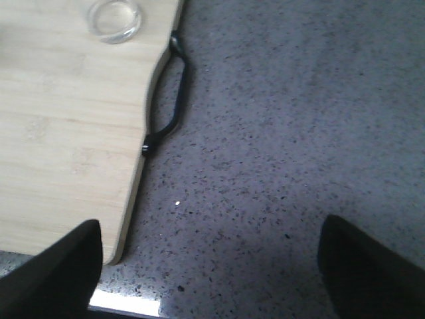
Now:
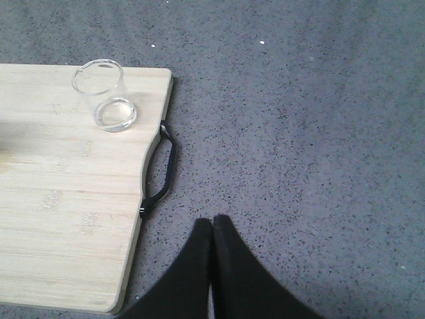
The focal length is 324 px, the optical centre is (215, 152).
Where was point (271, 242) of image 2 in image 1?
[296, 194]
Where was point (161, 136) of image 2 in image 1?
[171, 52]
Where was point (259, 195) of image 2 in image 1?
[288, 137]
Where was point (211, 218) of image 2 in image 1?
[227, 161]
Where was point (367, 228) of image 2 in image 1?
[415, 184]
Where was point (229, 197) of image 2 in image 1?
[251, 137]
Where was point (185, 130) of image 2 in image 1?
[202, 46]
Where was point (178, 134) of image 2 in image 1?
[192, 51]
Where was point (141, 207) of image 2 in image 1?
[144, 145]
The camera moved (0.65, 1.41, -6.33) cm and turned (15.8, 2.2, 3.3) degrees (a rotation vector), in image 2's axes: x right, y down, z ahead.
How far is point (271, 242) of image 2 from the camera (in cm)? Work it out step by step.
Same point in image 1: (296, 194)
Lens distortion: small
Without the rotation = (296, 194) rotated by (-15.8, -2.2, -3.3) degrees = (294, 285)
Parallax in y = 285 − 242 = 43 px
Pixels from centre = 285 − 152 = 133 px
Depth = (focal length × move down − pixels from centre × move ahead) ÷ parallax = (324 × 1.41 − 133 × (-6.33)) ÷ 43 = (456.84 − (-841.89)) ÷ 43 = 1298.73 ÷ 43 = 30.2 cm
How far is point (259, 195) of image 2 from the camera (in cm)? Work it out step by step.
Same point in image 1: (288, 137)
Lens distortion: small
Without the rotation = (288, 137) rotated by (-15.8, -2.2, -3.3) degrees = (278, 223)
Parallax in y = 223 − 195 = 28 px
Pixels from centre = 223 − 152 = 71 px
Depth = (focal length × move down − pixels from centre × move ahead) ÷ parallax = (324 × 1.41 − 71 × (-6.33)) ÷ 28 = (456.84 − (-449.43)) ÷ 28 = 906.27 ÷ 28 = 32.4 cm
